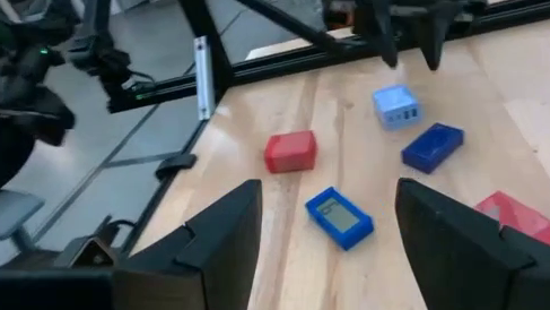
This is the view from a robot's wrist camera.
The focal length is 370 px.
**If this photo were mirrored top-to-bottom, would the pink-red block at column 515, row 215 appear on the left or right of the blue clock at column 342, row 220?
[A] left [B] right**
[B] right

**If the arm must approach the pink-red block at column 515, row 215 from the side without crossing over the blue clock at column 342, row 220 in the image, should it come from the right or left?
[A] left [B] right**
[B] right

